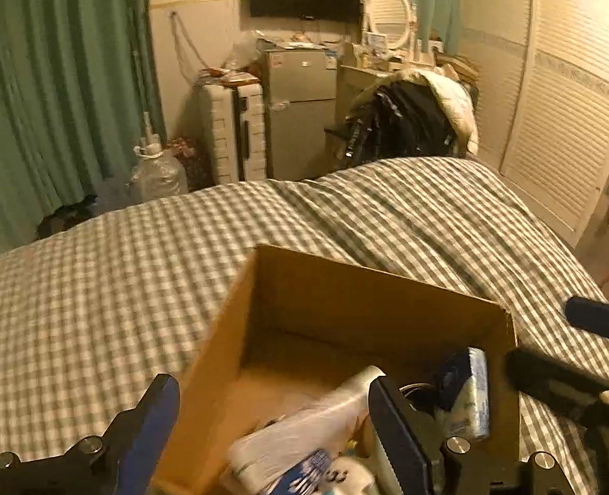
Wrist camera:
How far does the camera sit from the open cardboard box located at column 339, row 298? Its depth is about 263 millimetres.
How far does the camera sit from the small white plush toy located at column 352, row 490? Its depth is about 173 millimetres.
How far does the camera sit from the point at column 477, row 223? Its depth is about 473 millimetres.
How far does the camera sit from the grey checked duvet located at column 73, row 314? Its depth is about 302 millimetres.
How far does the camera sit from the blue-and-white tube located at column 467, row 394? Its depth is about 199 millimetres.
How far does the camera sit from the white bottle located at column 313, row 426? Its depth is about 193 millimetres.
